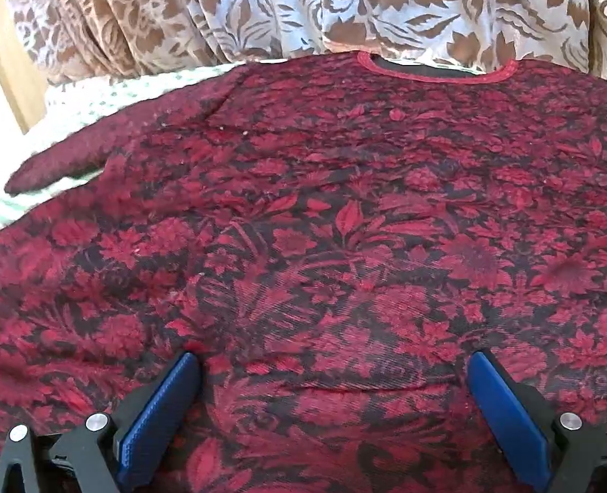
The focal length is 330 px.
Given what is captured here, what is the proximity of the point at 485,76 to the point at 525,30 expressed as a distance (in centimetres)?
18.2

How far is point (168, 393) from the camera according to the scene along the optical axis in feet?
0.30

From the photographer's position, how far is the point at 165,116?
0.25m

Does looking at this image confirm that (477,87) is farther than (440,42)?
No

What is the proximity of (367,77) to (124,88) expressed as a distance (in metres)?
0.52

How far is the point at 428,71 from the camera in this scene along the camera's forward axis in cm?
26.9

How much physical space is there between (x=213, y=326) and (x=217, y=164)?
0.325 ft

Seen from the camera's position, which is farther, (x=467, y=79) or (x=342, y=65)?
(x=342, y=65)

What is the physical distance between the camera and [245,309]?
0.13m

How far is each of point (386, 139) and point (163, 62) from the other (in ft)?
1.80

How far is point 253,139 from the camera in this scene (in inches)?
7.78

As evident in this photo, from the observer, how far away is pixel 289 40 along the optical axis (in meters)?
0.42

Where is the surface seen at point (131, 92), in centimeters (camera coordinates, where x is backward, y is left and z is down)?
(-48.1, 31.2, -27.7)

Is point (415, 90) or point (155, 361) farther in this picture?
point (415, 90)

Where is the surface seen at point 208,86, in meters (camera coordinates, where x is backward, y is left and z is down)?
(-0.286, 0.096, -0.157)

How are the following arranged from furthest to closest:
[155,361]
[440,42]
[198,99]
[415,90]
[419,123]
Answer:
[440,42] → [198,99] → [415,90] → [419,123] → [155,361]

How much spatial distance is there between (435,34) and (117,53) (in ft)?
2.00

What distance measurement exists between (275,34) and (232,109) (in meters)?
0.27

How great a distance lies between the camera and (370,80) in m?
0.25

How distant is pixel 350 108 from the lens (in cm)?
21.6

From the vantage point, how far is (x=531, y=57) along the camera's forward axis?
0.976ft

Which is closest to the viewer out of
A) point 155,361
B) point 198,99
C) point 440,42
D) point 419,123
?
point 155,361

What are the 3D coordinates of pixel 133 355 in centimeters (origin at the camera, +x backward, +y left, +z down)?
(-12.5, 7.6, 4.6)
